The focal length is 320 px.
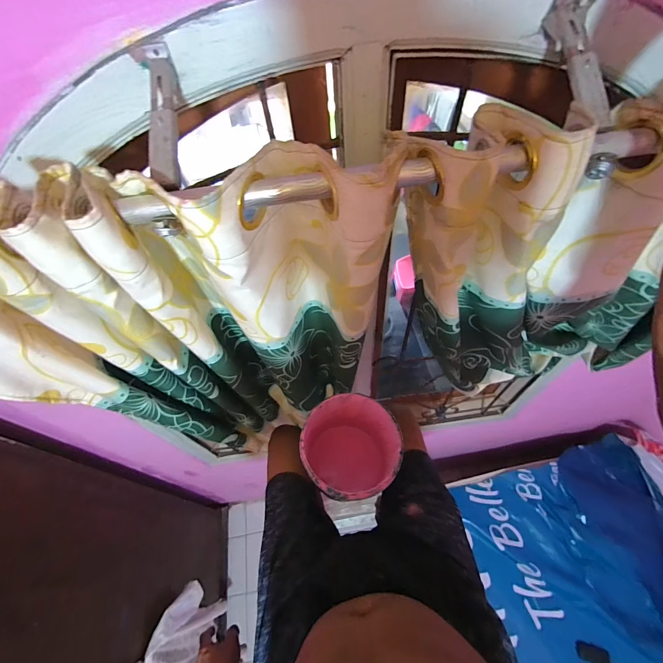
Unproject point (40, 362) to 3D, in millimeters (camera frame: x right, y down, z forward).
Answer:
(-334, 36, 370)

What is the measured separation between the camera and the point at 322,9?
0.982 feet

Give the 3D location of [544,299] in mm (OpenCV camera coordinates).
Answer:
(305, -46, 463)

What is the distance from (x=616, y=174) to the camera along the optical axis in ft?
1.10

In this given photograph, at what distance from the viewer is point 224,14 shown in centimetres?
29.4

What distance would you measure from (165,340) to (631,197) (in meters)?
0.55

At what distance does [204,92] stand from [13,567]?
1143 mm

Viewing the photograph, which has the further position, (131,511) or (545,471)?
(545,471)

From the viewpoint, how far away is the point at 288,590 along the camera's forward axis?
1.542 ft

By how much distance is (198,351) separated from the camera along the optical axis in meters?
0.44

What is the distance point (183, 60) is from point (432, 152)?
0.26 meters

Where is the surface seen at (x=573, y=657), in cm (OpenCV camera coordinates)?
(94.2, 126.6, 125.5)

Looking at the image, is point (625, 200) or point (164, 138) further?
point (625, 200)

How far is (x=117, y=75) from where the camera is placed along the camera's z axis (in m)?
0.32

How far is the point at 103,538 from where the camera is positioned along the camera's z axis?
1.07 meters

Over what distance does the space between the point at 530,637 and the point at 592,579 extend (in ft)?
1.16

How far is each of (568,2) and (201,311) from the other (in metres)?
0.53

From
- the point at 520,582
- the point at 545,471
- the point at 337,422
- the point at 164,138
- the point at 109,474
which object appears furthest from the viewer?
the point at 545,471

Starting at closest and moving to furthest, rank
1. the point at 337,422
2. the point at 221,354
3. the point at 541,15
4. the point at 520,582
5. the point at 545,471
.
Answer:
the point at 541,15 → the point at 221,354 → the point at 337,422 → the point at 520,582 → the point at 545,471

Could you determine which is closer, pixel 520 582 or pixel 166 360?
pixel 166 360

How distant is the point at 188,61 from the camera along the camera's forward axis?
1.036 feet

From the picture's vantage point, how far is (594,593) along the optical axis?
1.34 metres

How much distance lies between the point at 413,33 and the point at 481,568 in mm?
1809
